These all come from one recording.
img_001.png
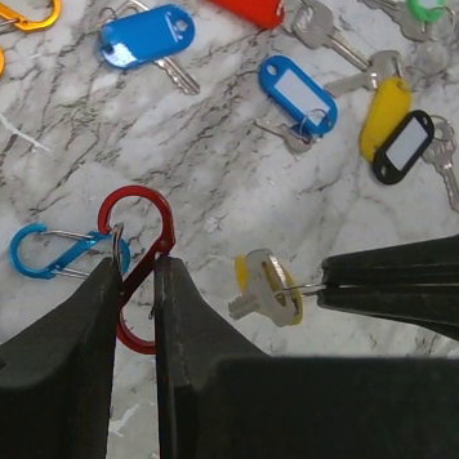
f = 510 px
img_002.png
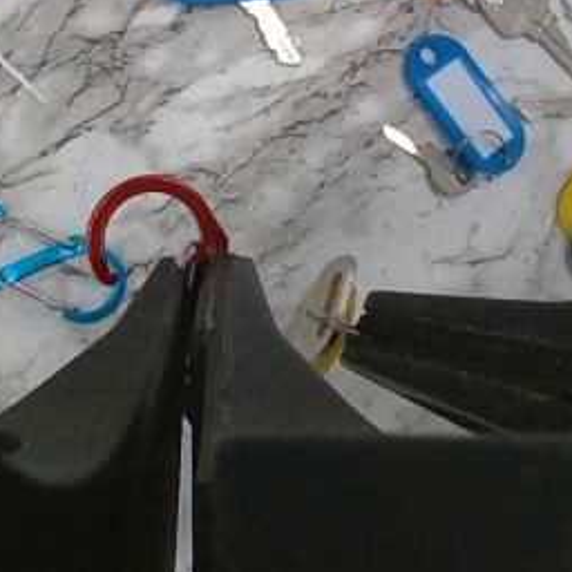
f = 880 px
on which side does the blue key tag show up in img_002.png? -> right
